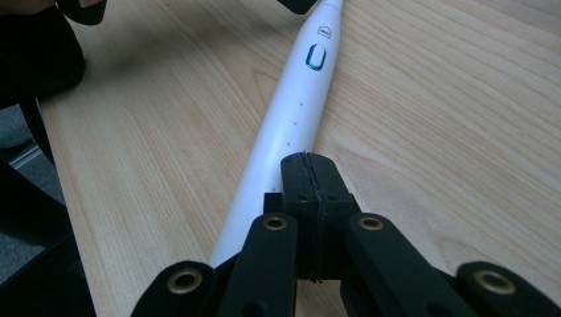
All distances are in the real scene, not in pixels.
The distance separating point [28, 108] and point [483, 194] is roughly 28 cm.
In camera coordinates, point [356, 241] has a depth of 6 cm.
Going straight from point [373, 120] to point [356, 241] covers 9 cm.
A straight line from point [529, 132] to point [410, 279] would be 11 cm long.
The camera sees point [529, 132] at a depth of 12 cm.
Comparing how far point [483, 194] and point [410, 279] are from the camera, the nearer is point [410, 279].
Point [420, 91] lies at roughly 14 cm from the camera.
